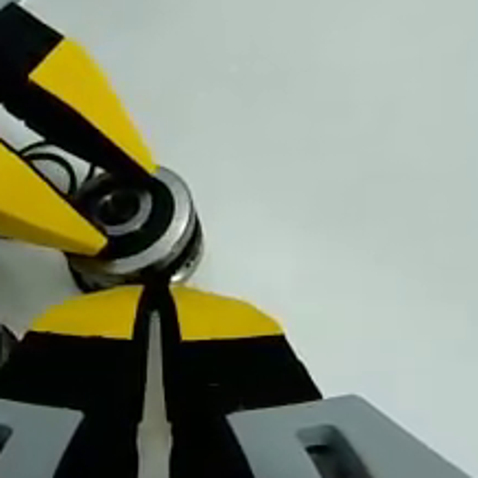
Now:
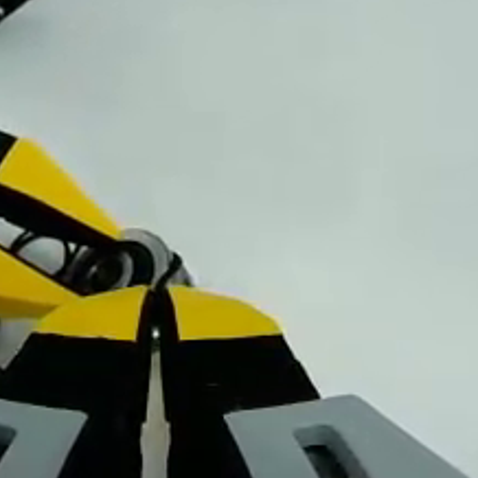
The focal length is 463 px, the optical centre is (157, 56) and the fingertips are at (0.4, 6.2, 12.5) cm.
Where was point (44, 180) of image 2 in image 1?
[87, 91]
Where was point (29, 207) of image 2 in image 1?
[64, 117]
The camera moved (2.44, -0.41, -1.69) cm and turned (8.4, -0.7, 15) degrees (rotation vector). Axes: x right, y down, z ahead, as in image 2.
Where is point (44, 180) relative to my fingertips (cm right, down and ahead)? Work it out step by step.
Same point in image 1: (87, 91)
Lens distortion: small
Without the rotation = (87, 91) rotated by (-8.4, 0.7, -15) degrees = (112, 176)
Parallax in x = 112 - 44 = 68 px
Pixels from centre = 112 - 157 = -45 px
Depth = (focal length * move right - pixels from centre * move ahead) / parallax = (463 * 2.44 - (-45) * (-1.69)) / 68 = (1129.72 - 76.05) / 68 = 1053.67 / 68 = 15.5 cm
Right of the camera ≈ -3.9 cm
Down from the camera ≈ 4.3 cm
From the fingertips = (right, down, depth) - fingertips = (-3.9, 4.3, 15.5) - (0.4, 6.2, 12.5) = (-4.3, -1.9, 3.0) cm
Is that point where the fingertips would close? no
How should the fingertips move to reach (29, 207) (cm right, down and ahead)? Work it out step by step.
Same point in image 1: (64, 117)
Lens distortion: too large to triangulate
Estimated depth ≈ 14.4 cm
Right of the camera ≈ -4.2 cm
Down from the camera ≈ 5.0 cm
From the fingertips = (right, down, depth) - fingertips = (-4.2, 5.0, 14.4) - (0.4, 6.2, 12.5) = (-4.6, -1.2, 1.9) cm
Is that point where the fingertips would close? no
